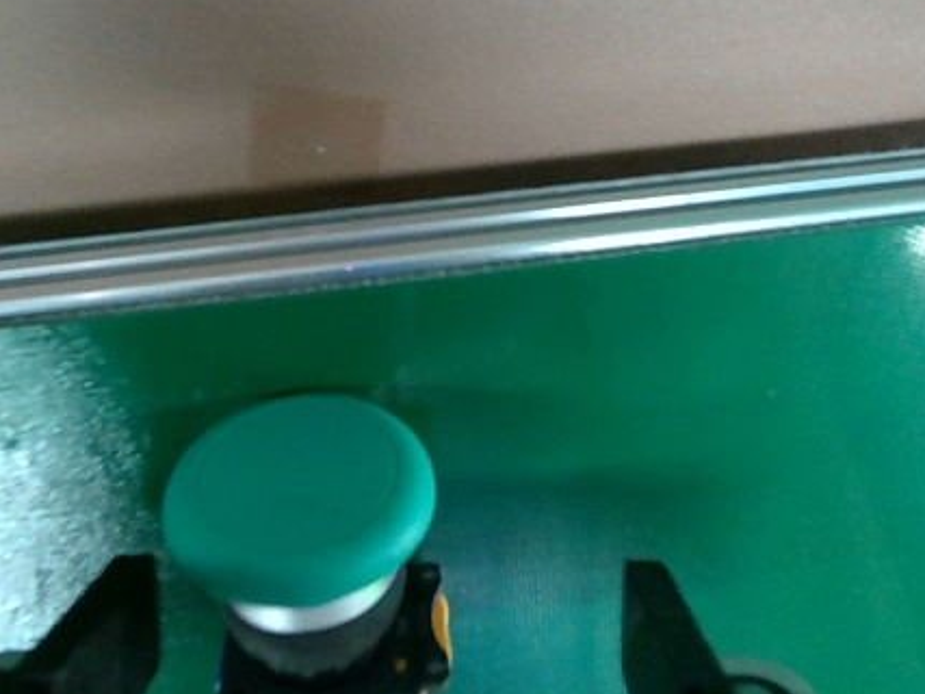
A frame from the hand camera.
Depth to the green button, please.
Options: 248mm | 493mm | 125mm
125mm
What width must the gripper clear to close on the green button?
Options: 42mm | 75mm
42mm
